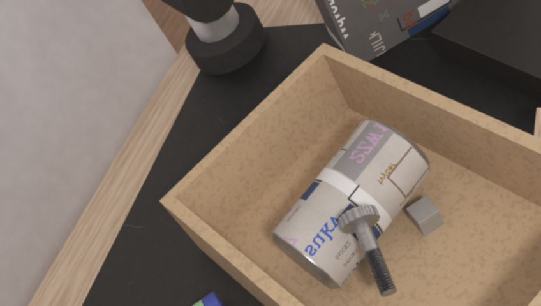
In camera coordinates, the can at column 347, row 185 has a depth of 0.54m.
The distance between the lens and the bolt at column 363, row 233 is 0.51m.
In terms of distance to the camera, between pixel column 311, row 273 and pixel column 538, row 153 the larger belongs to pixel column 311, row 273.
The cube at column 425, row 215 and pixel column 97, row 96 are 0.64m apart.
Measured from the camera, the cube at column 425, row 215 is 0.56m away.
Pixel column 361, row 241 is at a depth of 0.51m.
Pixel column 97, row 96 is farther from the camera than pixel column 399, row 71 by 0.36m.
